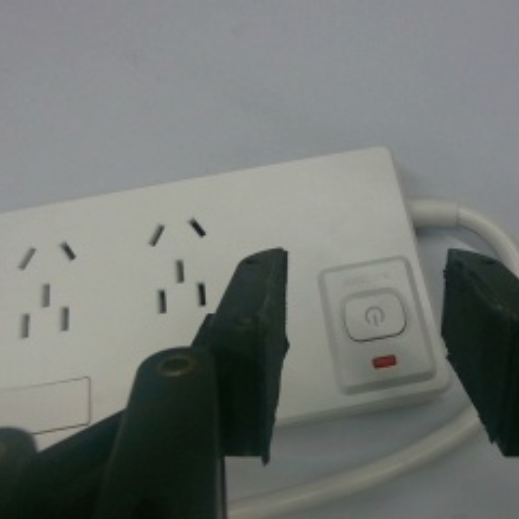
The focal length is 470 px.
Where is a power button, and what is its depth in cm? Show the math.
Location: (373, 310)
Edges: (344, 321), (404, 310)
Size in the image = √((404 - 344)² + (321 - 310)²) = 61 px
Physical size ≈ 1.8 cm
Depth = focal length × physical size / size in the image = 470 × 1.8 / 61 = 13.9 cm
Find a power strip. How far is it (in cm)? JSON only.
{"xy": [27, 299], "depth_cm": 15.2}
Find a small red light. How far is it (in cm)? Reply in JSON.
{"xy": [386, 362], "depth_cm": 13.7}
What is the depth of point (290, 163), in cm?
16.6
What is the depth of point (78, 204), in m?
0.164
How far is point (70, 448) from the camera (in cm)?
6.0
